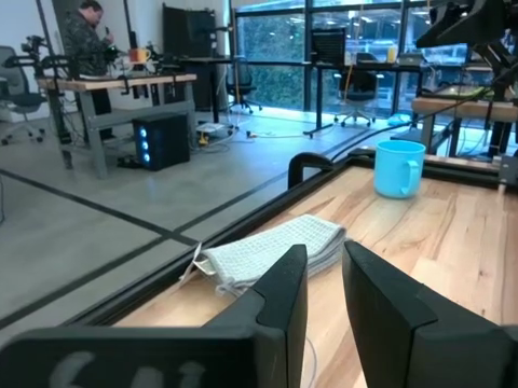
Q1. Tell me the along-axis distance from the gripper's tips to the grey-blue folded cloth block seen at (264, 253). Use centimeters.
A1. 27.9

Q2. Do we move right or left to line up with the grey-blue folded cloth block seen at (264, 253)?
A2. left

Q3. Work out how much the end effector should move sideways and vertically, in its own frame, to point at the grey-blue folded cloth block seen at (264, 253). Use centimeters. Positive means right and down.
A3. [-4.2, 15.3]

